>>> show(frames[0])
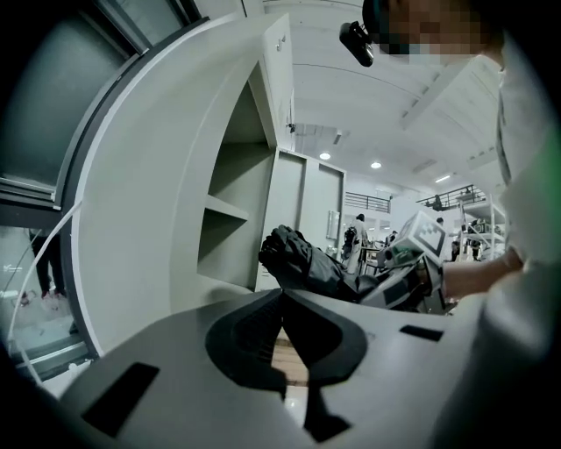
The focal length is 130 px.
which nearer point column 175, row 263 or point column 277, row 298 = point column 175, row 263
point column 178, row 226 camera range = 7.7 centimetres
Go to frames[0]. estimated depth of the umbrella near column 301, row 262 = 17.0 centimetres
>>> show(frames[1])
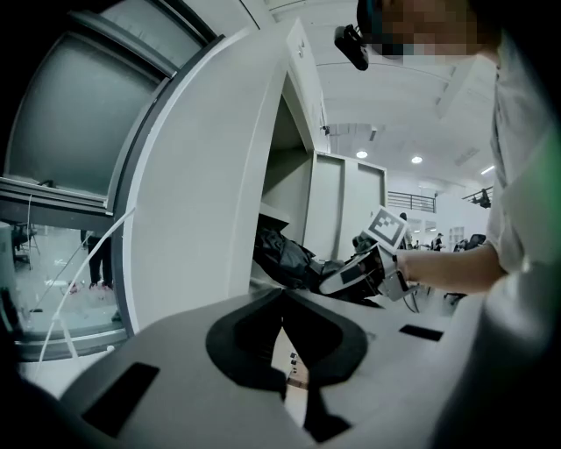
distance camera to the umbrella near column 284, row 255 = 23.0 centimetres
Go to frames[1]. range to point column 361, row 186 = 36.2 centimetres
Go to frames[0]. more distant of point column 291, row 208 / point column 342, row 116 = point column 342, row 116
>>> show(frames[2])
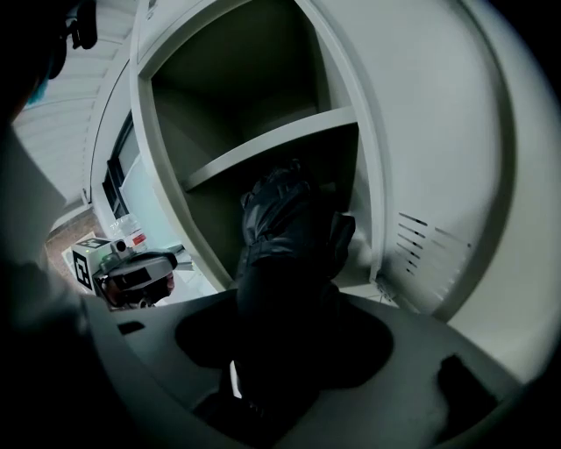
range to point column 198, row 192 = 24.0 centimetres
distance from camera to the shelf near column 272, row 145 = 15.1 centimetres
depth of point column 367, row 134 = 8.5 centimetres
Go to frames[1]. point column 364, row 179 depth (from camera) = 36.3 centimetres
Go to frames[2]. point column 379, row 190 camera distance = 9.9 centimetres
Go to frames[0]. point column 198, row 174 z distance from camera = 8.7 centimetres
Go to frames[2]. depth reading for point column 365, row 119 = 8.1 centimetres
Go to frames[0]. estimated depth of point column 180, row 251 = 8.0 centimetres
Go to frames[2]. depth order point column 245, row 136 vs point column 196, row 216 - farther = point column 245, row 136
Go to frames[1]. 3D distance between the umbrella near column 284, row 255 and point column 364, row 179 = 35.0 centimetres
